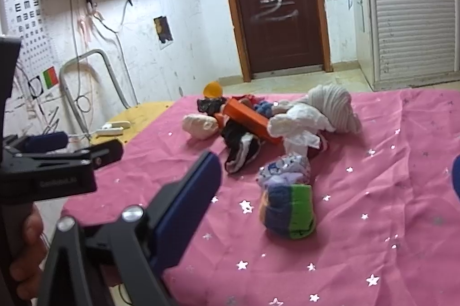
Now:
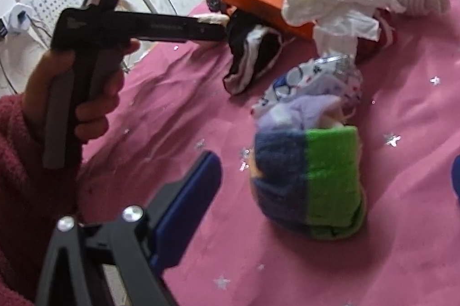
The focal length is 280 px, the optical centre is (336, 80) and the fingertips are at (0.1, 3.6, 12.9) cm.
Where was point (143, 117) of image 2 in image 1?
[156, 181]
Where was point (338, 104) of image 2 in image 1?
[301, 177]
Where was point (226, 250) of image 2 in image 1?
[241, 251]
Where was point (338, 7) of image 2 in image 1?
[298, 128]
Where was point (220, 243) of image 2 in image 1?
[236, 248]
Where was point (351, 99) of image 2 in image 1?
[306, 176]
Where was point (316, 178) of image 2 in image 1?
[296, 204]
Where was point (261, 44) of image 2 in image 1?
[250, 144]
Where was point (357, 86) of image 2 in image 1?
[309, 170]
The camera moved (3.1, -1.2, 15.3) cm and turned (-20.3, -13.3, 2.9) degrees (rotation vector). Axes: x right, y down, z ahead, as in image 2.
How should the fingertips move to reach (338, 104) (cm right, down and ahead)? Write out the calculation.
Same point in image 1: (301, 177)
Lens distortion: small
With the camera's turn undone = (301, 177) rotated by (20.3, 13.3, -2.9) degrees = (369, 74)
Shift in x = 369 - 338 = 31 px
Pixels from centre = 369 - 336 = 33 px
Depth = (focal length * move right - pixels from centre * move ahead) / shift = (280 * 3.1 - 33 * 15.3) / 31 = (868 - 504.9) / 31 = 363.1 / 31 = 11.7 cm
Right of the camera = (x - centre x) * depth / focal length = (338 - 336) * 11.7 / 280 = 0.1 cm
Down from the camera = (y - centre y) * depth / focal length = (104 - 80) * 11.7 / 280 = 1.0 cm
Offset = (right, down, depth) - fingertips = (0.1, 1.0, 11.7) - (0.1, 3.6, 12.9) = (0.0, -2.6, -1.2) cm
Is that point where the fingertips would close? no
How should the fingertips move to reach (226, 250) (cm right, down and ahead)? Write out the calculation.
Same point in image 1: (241, 251)
Lens distortion: too large to triangulate
Estimated depth ≈ 11.4 cm
Right of the camera ≈ -5.5 cm
Down from the camera ≈ 8.6 cm
Offset = (right, down, depth) - fingertips = (-5.5, 8.6, 11.4) - (0.1, 3.6, 12.9) = (-5.6, 5.0, -1.5) cm
Is that point where the fingertips would close? no
